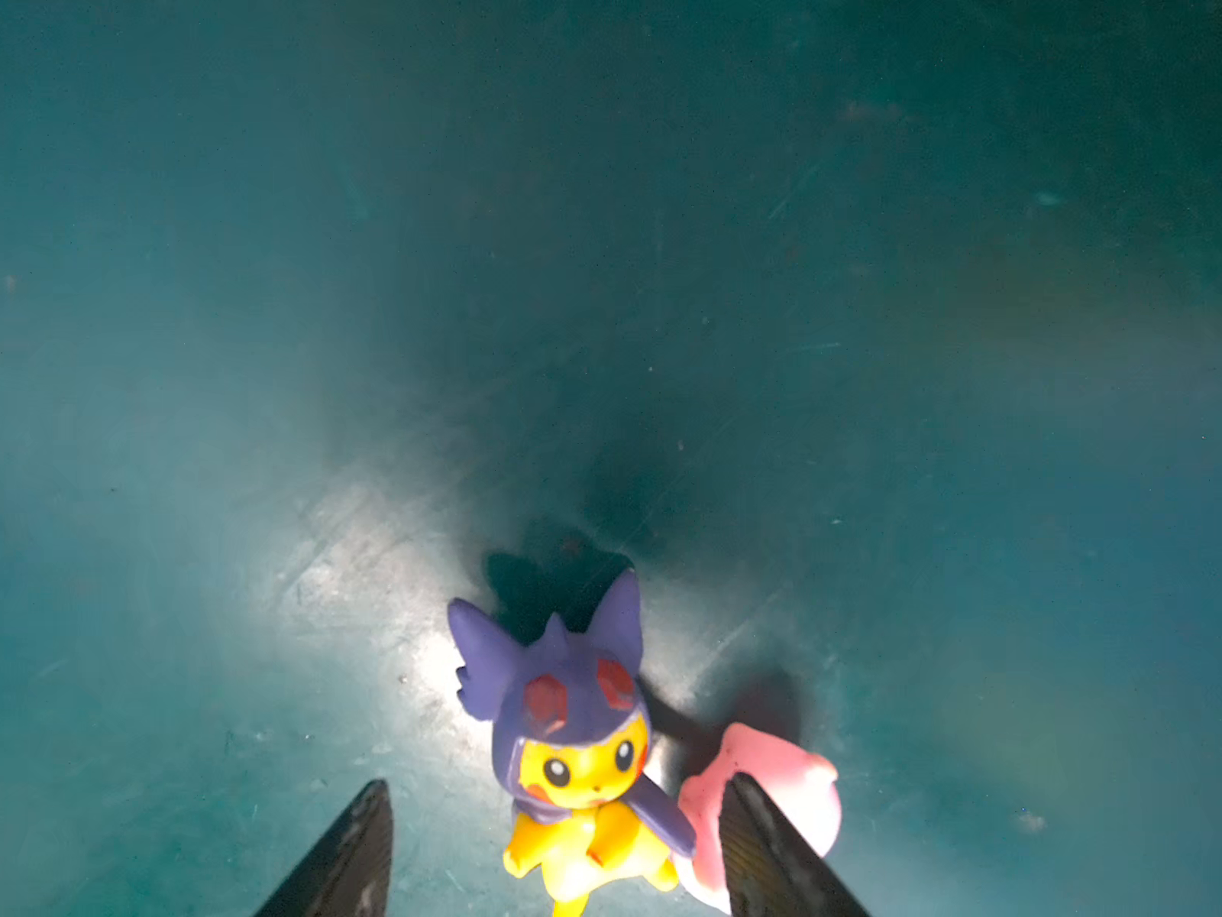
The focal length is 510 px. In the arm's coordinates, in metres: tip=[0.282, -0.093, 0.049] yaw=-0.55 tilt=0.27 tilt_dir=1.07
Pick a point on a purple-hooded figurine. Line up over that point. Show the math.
Purple-hooded figurine: at (577, 762)
Spot straight below the gripper: (550, 765)
Error right in the picture ≈ 0.005 m
Error up in the picture ≈ 0.001 m
Picture right, in the arm's axes = (cos(yaw), sin(yaw)) = (cos(-0.55), sin(-0.55)) = (0.853, -0.523)
Picture up, in the arm's axes = (-sin(yaw), cos(yaw)) = (0.523, 0.853)
Move = error right × picture right + error up × picture up = 0.005 × (0.853, -0.523) + 0.001 × (0.523, 0.853) = (0.005, -0.002) m
Goal = tip + move = (0.282, -0.093) + (0.005, -0.002) = (0.287, -0.095) m
Length of the move = √(0.005² + (-0.002)²) = 0.005 m
Lined up before moving (within 0.02 m)? 0.005 < 0.02, so yes
